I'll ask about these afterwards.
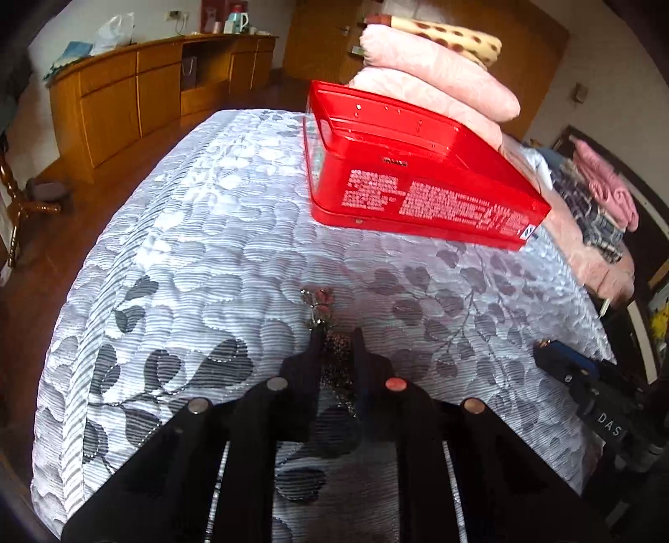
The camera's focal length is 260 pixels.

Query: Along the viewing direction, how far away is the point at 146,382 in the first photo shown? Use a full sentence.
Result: The point at 146,382 in the first photo shown lies at roughly 8.9 centimeters from the camera.
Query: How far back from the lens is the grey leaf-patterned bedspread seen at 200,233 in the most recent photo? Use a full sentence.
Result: The distance between the lens and the grey leaf-patterned bedspread seen at 200,233 in the most recent photo is 15.4 centimeters.
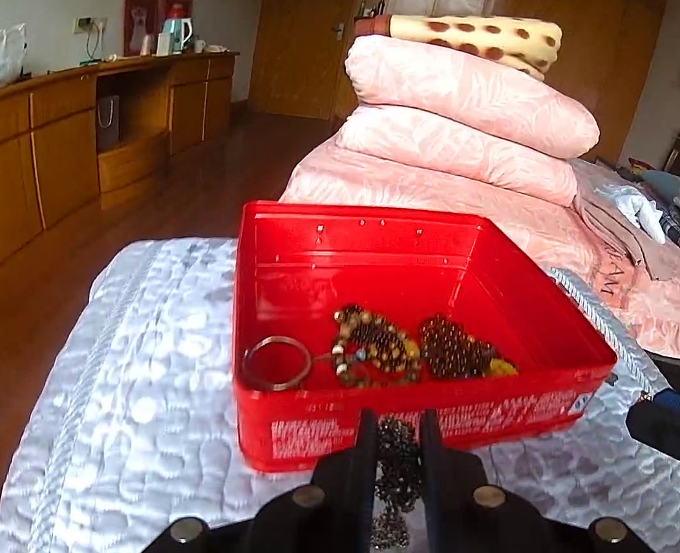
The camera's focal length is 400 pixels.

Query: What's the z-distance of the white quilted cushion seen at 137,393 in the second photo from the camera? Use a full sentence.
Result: In camera coordinates, the white quilted cushion seen at 137,393 in the second photo has a depth of 23.9 centimeters.
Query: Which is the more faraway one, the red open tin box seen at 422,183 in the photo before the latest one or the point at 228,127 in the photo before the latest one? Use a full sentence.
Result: Out of the red open tin box seen at 422,183 in the photo before the latest one and the point at 228,127 in the photo before the latest one, the one further from the camera is the point at 228,127 in the photo before the latest one.
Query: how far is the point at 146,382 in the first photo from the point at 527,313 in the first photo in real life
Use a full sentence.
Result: The point at 146,382 in the first photo lies at a distance from the point at 527,313 in the first photo of about 27.8 centimeters.
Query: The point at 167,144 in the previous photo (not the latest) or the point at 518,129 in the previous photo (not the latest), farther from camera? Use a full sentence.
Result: Of the point at 167,144 in the previous photo (not the latest) and the point at 518,129 in the previous photo (not the latest), the more distant from the viewpoint is the point at 518,129 in the previous photo (not the latest).
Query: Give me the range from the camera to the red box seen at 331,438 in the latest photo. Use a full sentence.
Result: The range from the camera to the red box seen at 331,438 in the latest photo is 19.3 centimeters.
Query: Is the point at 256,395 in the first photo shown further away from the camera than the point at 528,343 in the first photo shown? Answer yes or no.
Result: no
